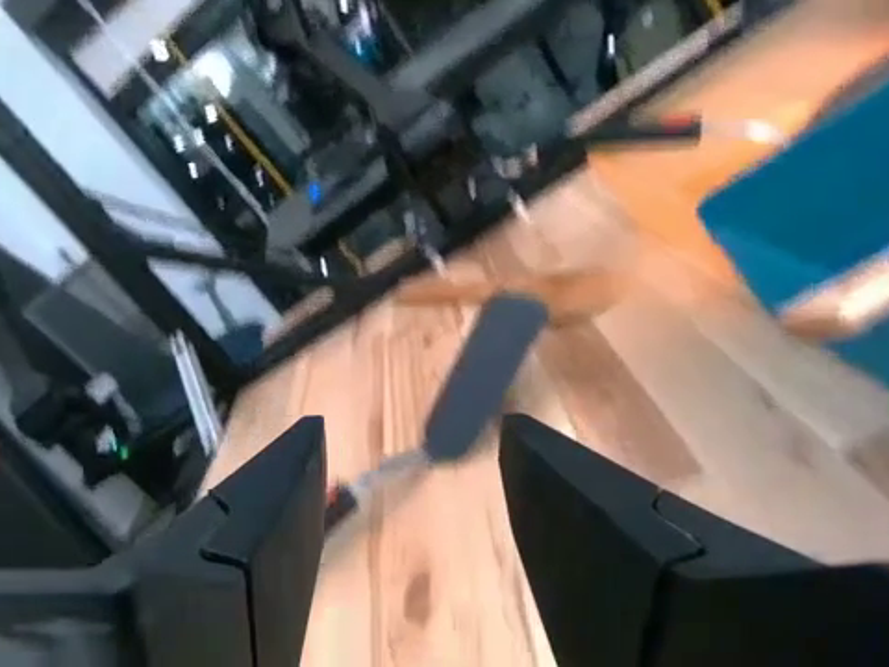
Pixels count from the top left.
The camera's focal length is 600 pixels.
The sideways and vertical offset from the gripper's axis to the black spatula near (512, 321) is 8 cm right and 8 cm down.
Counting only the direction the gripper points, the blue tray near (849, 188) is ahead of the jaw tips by 22 cm.
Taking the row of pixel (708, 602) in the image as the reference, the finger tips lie above it.
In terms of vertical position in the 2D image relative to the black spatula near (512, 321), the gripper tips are further down.
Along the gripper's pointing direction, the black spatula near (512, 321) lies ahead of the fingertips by 28 cm.
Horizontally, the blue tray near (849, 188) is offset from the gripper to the right.
